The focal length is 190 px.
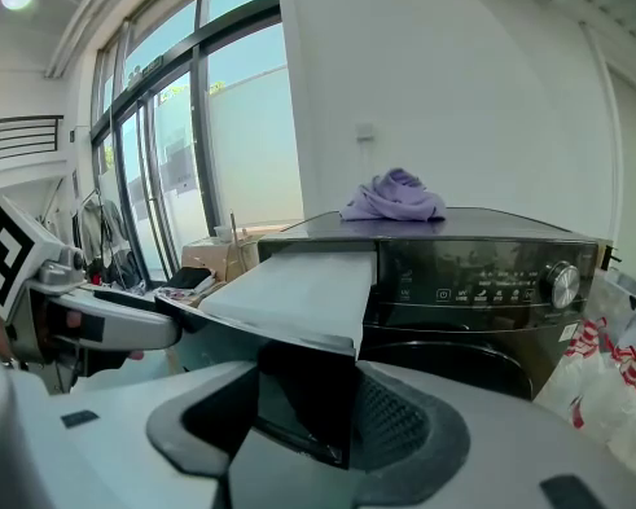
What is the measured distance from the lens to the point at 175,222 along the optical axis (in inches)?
69.44

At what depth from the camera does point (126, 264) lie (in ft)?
6.370

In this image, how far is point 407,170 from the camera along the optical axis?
0.913 meters

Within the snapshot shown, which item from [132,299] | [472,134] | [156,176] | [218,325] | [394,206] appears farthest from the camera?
[156,176]

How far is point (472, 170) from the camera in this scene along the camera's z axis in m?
0.823

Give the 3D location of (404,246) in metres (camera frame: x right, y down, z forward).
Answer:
(0.110, -0.011, 0.239)

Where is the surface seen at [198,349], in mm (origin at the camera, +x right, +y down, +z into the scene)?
(-84, 66, 114)

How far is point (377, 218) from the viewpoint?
1.362 ft

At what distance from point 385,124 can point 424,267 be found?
950mm

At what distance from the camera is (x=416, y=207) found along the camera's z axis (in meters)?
0.343

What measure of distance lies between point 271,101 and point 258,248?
143.6 cm

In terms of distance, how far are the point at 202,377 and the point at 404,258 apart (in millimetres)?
243

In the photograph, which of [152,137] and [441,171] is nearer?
[441,171]

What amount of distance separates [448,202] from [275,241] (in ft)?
3.205

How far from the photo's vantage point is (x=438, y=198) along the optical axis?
1.135ft

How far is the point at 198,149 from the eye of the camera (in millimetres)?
1418

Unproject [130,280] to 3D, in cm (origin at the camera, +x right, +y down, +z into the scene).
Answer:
(-249.8, 30.6, 195.6)

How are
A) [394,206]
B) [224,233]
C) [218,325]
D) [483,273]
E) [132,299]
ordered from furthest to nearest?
[224,233], [394,206], [483,273], [132,299], [218,325]

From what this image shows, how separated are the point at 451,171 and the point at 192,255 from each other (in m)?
1.644

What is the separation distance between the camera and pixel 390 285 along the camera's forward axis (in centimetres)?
25.4

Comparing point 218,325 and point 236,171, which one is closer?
point 218,325

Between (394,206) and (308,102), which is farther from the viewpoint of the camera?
(308,102)

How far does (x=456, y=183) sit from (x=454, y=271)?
91.9cm
